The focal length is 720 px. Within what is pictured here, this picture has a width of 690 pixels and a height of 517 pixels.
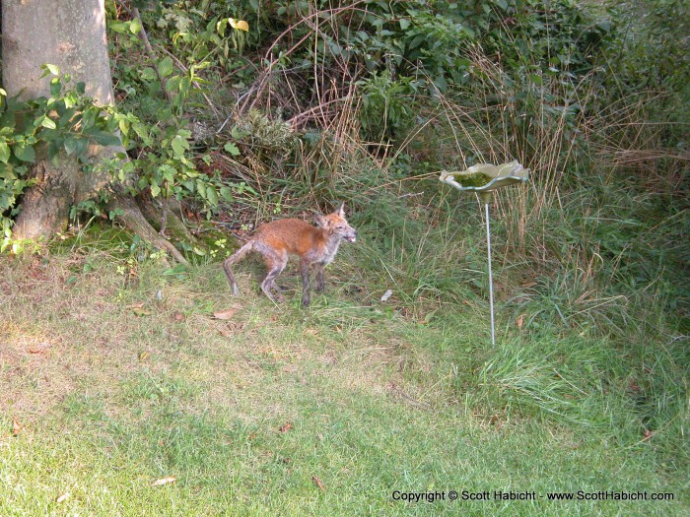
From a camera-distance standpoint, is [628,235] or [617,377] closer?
[617,377]

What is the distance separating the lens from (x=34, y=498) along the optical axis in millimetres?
4188

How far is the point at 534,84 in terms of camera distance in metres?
8.57

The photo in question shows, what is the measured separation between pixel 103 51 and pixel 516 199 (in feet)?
14.4

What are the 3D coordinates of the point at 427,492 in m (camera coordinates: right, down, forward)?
(0.53, 1.51, 4.61)

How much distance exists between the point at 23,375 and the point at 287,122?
14.1 feet

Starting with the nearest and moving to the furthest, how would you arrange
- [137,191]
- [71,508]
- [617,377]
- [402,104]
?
[71,508] < [617,377] < [137,191] < [402,104]

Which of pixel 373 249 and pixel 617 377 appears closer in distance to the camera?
pixel 617 377

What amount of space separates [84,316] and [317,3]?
5.36 metres

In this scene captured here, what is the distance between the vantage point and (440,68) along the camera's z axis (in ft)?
29.1

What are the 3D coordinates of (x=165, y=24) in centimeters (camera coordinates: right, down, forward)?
(-212, -277, 845)

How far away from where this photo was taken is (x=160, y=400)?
17.2 ft

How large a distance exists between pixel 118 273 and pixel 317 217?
1.94 metres

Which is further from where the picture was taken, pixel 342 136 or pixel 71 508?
pixel 342 136

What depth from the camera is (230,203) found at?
8148 millimetres

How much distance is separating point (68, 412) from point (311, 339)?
213 centimetres

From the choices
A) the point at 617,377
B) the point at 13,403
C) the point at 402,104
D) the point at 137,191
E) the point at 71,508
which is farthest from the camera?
the point at 402,104

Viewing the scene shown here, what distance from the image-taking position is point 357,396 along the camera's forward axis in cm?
563

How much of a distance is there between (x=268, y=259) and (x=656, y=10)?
19.9ft

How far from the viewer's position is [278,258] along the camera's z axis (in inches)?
278

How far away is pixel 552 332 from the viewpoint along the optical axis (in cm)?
650

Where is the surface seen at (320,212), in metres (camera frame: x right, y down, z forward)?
(-0.27, -0.51, 7.90)

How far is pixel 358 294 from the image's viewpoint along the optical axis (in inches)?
280
